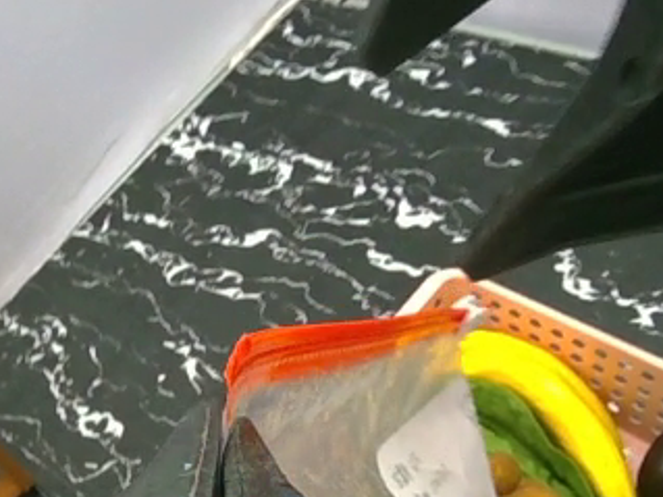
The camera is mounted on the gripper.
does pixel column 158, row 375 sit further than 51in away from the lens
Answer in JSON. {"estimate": false}
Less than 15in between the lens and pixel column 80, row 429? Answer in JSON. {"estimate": false}
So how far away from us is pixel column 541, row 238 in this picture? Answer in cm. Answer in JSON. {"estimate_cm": 22.6}
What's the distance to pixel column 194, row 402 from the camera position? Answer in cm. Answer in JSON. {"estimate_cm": 62.9}
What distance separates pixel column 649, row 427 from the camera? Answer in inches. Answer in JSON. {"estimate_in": 21.1}
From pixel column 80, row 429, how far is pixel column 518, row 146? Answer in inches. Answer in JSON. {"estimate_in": 17.6}
